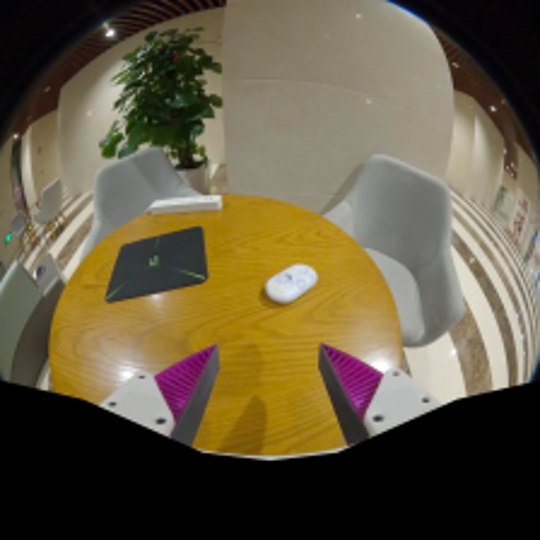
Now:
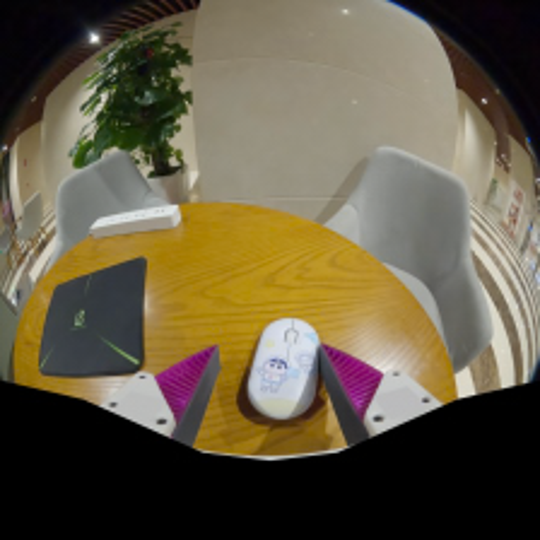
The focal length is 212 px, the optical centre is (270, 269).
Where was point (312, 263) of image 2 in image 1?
[305, 234]
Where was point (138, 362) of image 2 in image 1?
[204, 278]
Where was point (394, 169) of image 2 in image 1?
[384, 174]
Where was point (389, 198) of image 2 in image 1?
[379, 198]
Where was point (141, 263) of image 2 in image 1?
[199, 230]
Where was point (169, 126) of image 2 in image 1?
[198, 127]
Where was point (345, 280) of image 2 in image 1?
[324, 244]
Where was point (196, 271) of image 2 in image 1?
[237, 234]
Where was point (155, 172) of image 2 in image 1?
[181, 165]
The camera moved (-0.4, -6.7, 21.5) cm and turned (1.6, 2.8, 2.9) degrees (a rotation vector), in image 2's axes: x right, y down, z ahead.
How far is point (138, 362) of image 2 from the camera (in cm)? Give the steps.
Same point in image 1: (204, 278)
Lens distortion: too large to triangulate
Depth ≈ 17.9 cm
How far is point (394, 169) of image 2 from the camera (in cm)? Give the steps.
Same point in image 1: (384, 174)
Lens distortion: too large to triangulate
Depth ≈ 65.9 cm
